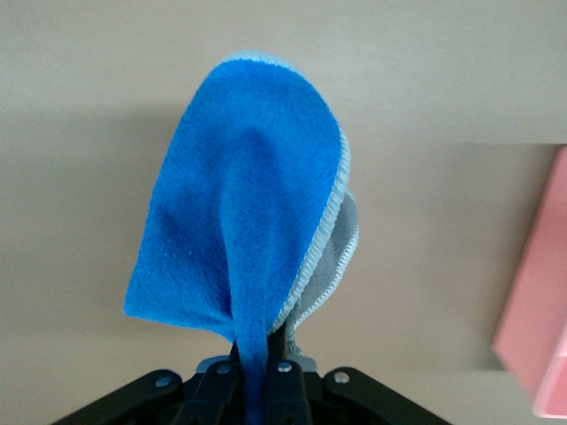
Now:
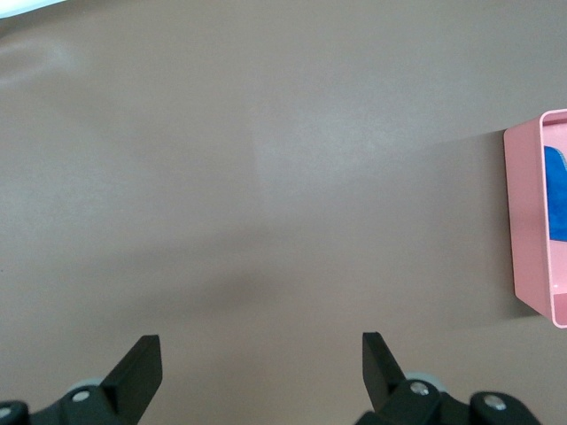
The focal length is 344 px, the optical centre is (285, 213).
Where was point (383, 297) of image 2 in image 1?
[344, 324]
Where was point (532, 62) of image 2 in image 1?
out of view
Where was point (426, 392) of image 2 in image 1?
on the gripper
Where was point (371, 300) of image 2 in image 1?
[329, 326]
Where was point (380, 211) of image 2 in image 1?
[370, 220]
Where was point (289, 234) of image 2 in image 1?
hidden
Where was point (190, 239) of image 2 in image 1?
[89, 207]
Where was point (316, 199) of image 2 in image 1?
hidden
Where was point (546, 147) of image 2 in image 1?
out of view
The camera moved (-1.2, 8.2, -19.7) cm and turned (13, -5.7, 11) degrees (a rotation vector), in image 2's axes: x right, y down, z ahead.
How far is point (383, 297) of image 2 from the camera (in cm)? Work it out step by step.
In image 1: (344, 324)
Lens distortion: small
Corrected for the turn = (344, 324) rotated by (-13, 5.7, -11) degrees = (419, 403)
Shift in y = 403 - 297 = 106 px
Pixels from centre = 403 - 213 = 190 px
Depth = (focal length · move down - pixels from centre · move ahead) / shift = (344 · 8.2 - 190 · (-19.7)) / 106 = (2820.8 - (-3743)) / 106 = 6563.8 / 106 = 61.9 cm
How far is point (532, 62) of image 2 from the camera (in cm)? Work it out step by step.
In image 1: out of view, so can't triangulate
Depth ≈ 56.9 cm
